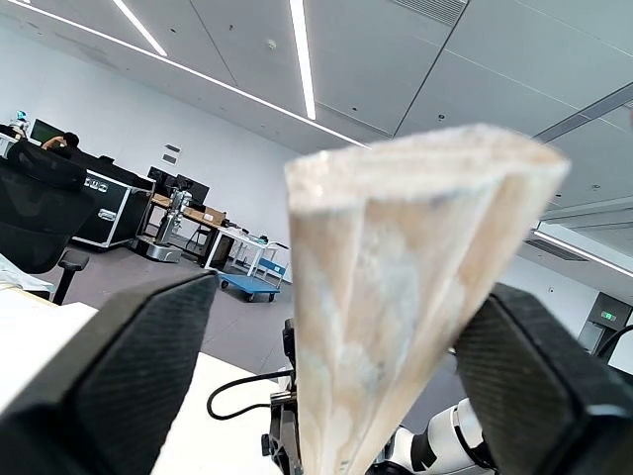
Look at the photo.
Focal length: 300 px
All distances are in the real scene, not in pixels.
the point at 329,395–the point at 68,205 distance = 73 in
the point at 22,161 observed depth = 52 in
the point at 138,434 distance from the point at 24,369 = 23 in
